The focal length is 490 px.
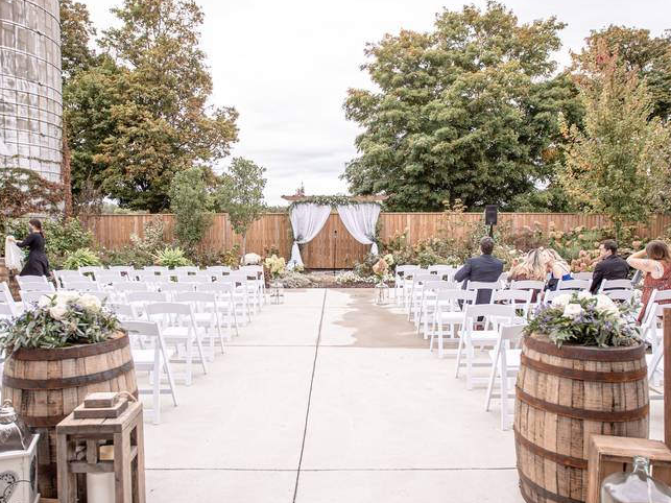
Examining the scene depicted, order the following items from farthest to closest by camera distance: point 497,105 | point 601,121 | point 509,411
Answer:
point 497,105 > point 601,121 > point 509,411

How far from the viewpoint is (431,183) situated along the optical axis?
2110cm

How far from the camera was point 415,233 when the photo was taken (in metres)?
16.6

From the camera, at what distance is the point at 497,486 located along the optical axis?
2.88 m

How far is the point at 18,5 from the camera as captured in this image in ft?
46.7

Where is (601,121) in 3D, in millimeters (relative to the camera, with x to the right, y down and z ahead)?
(7496, -3654, 13752)

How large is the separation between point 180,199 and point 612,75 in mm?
13240

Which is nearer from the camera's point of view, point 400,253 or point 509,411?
point 509,411

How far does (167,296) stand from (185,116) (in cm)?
1794

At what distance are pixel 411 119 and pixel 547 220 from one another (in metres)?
7.51

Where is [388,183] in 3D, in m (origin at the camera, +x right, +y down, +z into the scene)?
(2.43, -3.09, 22.31)

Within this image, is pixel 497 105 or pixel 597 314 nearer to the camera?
pixel 597 314

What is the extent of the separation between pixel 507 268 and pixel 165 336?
9.26m

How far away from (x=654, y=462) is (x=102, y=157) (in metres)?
22.7

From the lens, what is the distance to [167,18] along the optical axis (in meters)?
22.2

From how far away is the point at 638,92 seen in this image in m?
14.0

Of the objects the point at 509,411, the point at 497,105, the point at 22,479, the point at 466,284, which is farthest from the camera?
the point at 497,105

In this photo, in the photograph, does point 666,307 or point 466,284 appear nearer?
point 666,307

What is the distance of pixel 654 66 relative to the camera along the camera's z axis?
21.5m

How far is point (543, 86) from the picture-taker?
2140cm

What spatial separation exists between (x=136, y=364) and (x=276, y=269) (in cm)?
716

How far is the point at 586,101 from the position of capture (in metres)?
14.4

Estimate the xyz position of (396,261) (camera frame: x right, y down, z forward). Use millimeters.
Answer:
(1795, 292, 14500)
